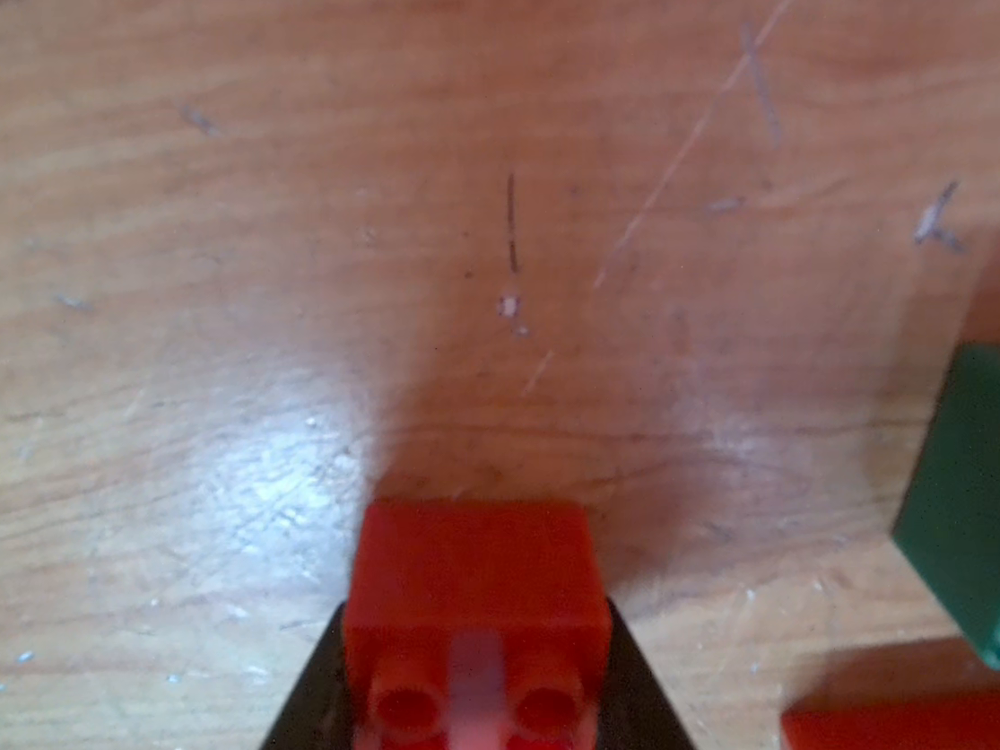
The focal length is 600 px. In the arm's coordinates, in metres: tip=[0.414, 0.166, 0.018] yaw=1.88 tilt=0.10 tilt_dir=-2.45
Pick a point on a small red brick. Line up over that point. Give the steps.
Small red brick: at (473, 574)
Spot straight below the gripper: (482, 634)
Error right in the image ≈ -0.001 m
Error up in the image ≈ 0.020 m
Image right, in the arm's axes = (cos(yaw), sin(yaw)) = (cos(1.88), sin(1.88)) = (-0.304, 0.953)
Image up, in the arm's axes = (-sin(yaw), cos(yaw)) = (-0.953, -0.304)
Move = error right * image right + error up * image up = -0.001 * (-0.304, 0.953) + 0.020 * (-0.953, -0.304) = (-0.019, -0.007) m
New position = tip + move = (0.414, 0.166) + (-0.019, -0.007) = (0.395, 0.159) m
Length of the move = sqrt((-0.019)^2 + (-0.007)^2) = 0.02025 m
Already lined up (within 0.02 m)? 0.02025 >= 0.02, so no
